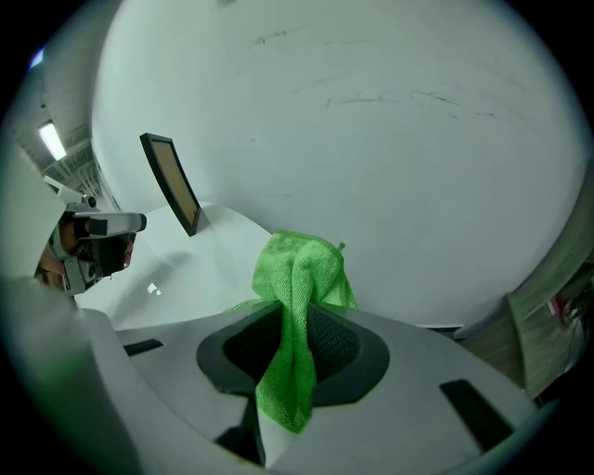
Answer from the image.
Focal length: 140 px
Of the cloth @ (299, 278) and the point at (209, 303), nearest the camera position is the cloth @ (299, 278).
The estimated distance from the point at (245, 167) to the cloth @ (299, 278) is 11.4 inches.
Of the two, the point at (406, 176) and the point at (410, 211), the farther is the point at (410, 211).
